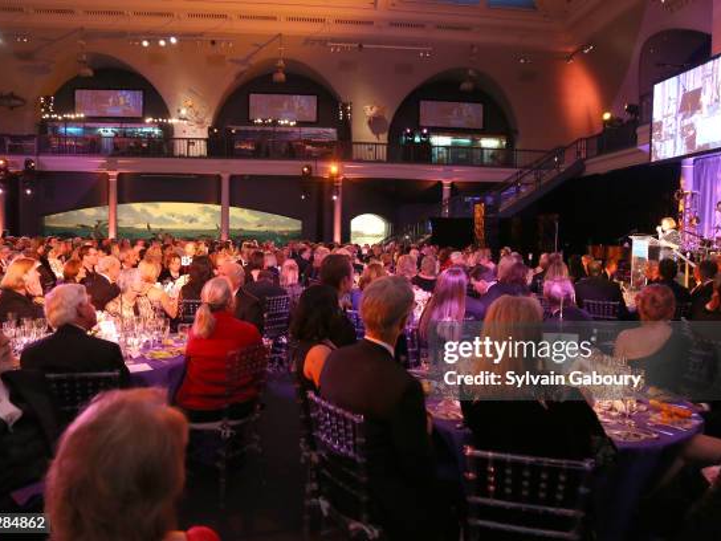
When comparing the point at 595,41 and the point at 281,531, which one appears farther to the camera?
the point at 595,41

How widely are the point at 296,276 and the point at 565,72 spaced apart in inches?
805

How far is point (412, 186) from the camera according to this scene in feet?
80.1

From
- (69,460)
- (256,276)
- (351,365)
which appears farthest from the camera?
(256,276)

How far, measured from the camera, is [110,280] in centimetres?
665

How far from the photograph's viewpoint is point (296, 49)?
24169mm

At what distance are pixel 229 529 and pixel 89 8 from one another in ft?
77.1

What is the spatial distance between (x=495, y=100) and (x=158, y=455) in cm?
2797

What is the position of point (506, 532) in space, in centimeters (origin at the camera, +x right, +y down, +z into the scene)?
(59, 106, 267)

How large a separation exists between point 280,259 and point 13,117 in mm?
17721

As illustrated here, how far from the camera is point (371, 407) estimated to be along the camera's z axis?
8.84 feet

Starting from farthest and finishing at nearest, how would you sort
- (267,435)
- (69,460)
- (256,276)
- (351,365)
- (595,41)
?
(595,41) → (256,276) → (267,435) → (351,365) → (69,460)

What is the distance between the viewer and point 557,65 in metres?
25.5

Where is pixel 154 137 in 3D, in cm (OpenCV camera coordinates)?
(-730, -472, 2314)

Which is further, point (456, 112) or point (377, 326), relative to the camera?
point (456, 112)

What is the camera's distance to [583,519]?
2.64 meters

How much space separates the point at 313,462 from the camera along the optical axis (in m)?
3.27

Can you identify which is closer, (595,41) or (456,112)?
(595,41)

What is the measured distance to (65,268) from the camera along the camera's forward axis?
22.1 ft

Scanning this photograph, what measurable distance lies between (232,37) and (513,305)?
2323 cm

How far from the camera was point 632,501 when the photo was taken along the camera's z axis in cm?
319

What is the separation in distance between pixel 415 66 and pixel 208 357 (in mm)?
22738

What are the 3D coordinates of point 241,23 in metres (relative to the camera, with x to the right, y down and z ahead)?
(-4.23, -8.81, 23.31)
